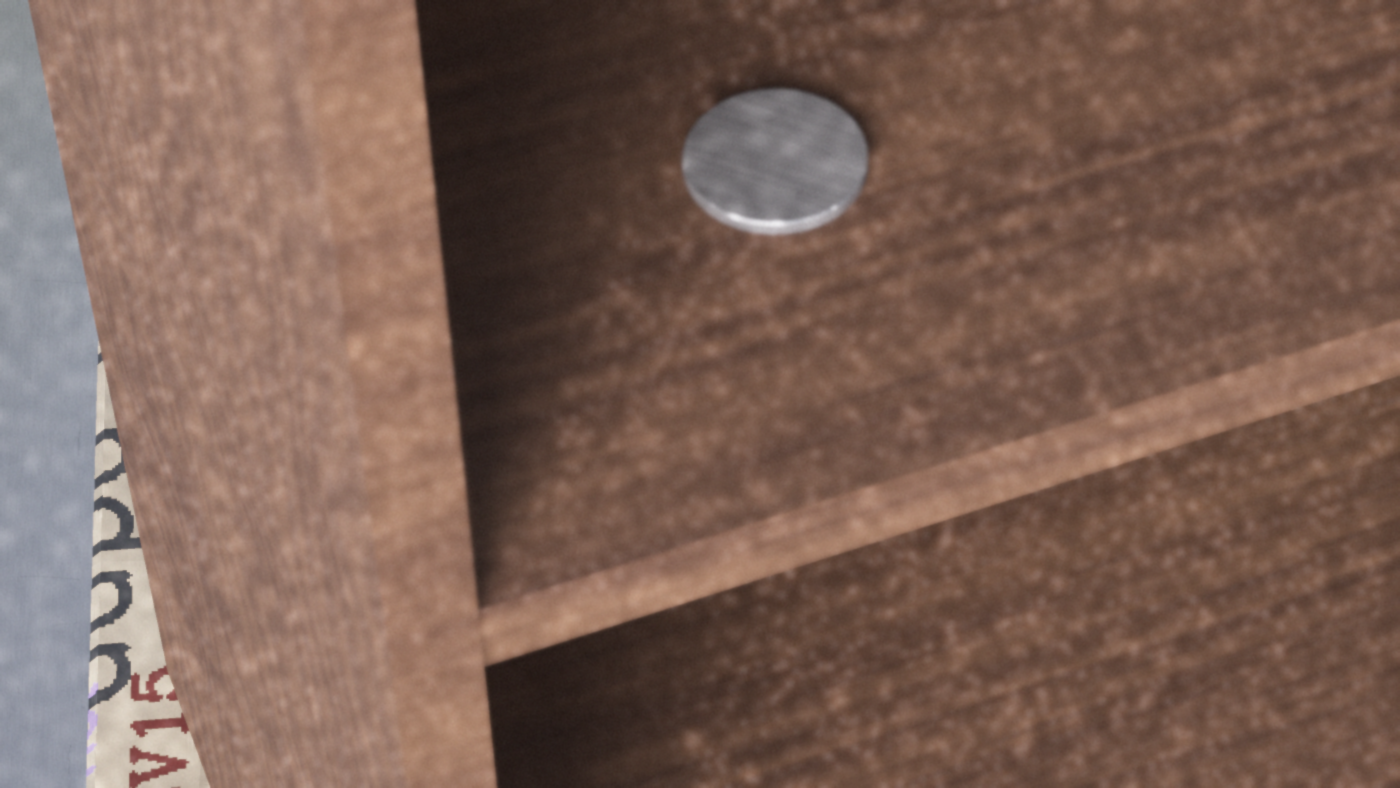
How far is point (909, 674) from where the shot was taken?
2.020 ft

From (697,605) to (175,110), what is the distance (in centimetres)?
15.6

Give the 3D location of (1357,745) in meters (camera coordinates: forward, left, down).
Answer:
(0.606, -0.099, 0.053)

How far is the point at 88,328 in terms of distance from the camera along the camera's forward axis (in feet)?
6.153

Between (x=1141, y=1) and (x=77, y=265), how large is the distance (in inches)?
56.17

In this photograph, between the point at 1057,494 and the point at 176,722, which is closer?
the point at 1057,494

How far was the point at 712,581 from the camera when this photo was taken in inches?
18.51

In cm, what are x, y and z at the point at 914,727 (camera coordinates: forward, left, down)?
(60.9, -3.2, 5.1)

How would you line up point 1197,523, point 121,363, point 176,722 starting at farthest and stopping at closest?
1. point 176,722
2. point 121,363
3. point 1197,523

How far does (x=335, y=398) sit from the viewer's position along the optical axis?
43.6 centimetres

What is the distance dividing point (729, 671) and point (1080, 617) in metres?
0.055

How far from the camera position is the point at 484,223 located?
49.6 cm

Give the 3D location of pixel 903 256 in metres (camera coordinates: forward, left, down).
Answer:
(0.491, -0.025, -0.017)

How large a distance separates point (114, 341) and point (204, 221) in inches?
7.37

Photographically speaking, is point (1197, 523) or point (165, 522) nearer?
point (1197, 523)

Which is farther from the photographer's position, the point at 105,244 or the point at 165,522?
the point at 165,522

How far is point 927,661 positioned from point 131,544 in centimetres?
25.2

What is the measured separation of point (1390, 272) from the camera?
1.599ft

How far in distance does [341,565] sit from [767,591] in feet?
0.528

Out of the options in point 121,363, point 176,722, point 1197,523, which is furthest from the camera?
point 176,722

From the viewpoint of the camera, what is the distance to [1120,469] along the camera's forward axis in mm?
641

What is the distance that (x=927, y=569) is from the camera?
629 millimetres

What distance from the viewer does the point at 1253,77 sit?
0.509 meters
